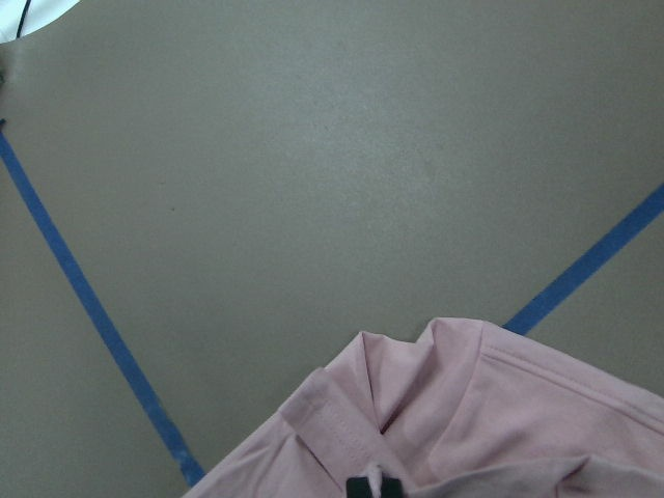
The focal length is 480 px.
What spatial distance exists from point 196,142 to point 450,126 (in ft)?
0.536

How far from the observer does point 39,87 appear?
0.367 m

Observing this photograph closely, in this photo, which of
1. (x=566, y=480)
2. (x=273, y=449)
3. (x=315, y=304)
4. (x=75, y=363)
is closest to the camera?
(x=566, y=480)

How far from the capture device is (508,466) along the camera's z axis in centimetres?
21.5

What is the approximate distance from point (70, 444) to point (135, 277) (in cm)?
10.0

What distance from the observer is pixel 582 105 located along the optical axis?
0.270 metres

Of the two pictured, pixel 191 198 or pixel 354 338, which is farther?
pixel 191 198

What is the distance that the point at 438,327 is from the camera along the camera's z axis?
24.5 cm

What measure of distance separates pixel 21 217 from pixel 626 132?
0.383 meters

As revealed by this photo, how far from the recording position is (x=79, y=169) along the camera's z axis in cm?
33.3

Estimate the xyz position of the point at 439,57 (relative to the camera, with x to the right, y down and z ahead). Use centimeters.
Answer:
(6.6, -11.9, 30.0)

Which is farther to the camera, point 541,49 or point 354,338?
point 541,49

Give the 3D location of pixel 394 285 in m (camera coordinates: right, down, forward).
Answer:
(0.033, 0.021, 0.257)

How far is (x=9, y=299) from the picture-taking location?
0.310 metres

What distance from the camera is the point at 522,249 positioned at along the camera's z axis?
0.817ft

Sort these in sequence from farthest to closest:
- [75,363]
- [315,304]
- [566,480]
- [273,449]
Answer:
[75,363] > [315,304] > [273,449] > [566,480]

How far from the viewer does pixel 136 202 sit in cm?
31.3

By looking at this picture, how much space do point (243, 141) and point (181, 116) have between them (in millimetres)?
53

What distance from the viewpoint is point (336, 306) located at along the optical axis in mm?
261

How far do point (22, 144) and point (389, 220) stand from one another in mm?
280

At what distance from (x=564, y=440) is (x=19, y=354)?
31.0 cm

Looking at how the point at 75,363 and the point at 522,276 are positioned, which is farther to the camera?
the point at 75,363

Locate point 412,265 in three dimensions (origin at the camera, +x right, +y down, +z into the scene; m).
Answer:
(0.043, 0.010, 0.258)
